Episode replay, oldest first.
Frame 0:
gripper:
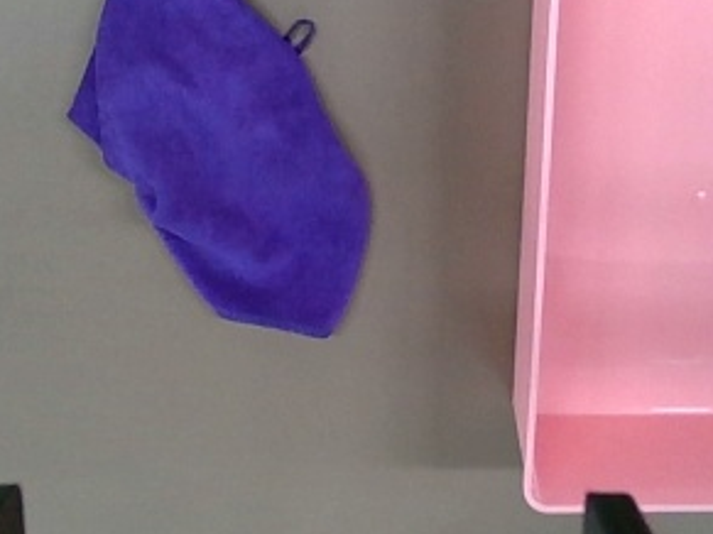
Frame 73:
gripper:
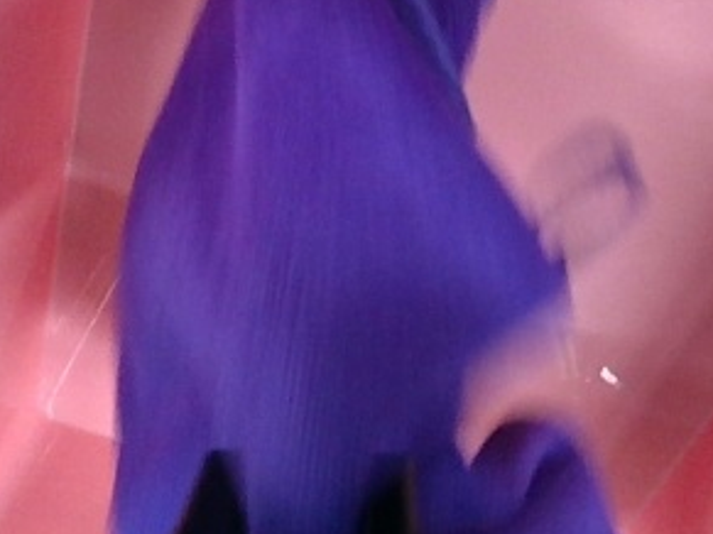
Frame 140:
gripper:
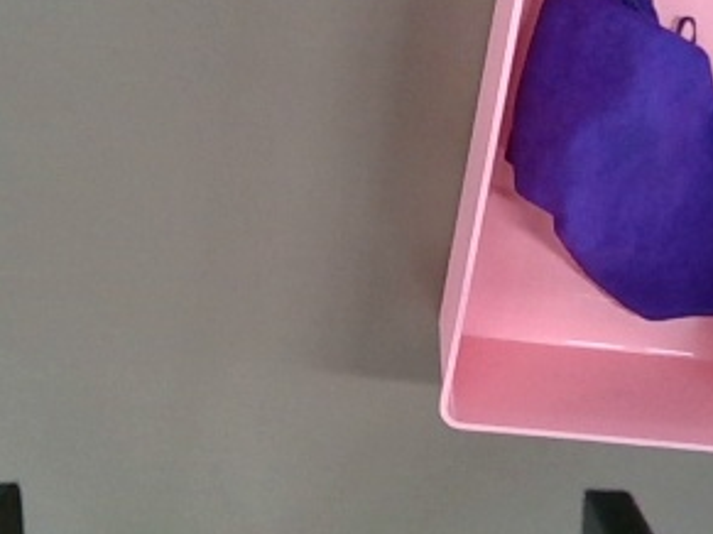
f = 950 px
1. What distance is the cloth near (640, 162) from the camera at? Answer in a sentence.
Seen from the camera, the cloth near (640, 162) lies at a depth of 57.6 centimeters.
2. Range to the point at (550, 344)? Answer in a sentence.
From the lens, the point at (550, 344) is about 66.2 centimeters away.
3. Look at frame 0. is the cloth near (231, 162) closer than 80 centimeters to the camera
Yes.
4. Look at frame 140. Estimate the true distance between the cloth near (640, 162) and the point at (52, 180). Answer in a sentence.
distance from the cloth near (640, 162) to the point at (52, 180) is roughly 36.9 centimeters
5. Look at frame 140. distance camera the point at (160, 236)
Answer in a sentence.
The distance between the camera and the point at (160, 236) comes out to 62.1 centimeters.
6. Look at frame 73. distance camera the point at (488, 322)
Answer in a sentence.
The camera sees the point at (488, 322) at a depth of 15.2 centimeters.
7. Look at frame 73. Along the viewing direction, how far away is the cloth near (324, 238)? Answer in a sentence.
From the look of it, the cloth near (324, 238) is 14.6 centimeters from the camera.
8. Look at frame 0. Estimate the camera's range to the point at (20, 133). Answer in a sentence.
From the look of it, the point at (20, 133) is 58.4 centimeters from the camera.
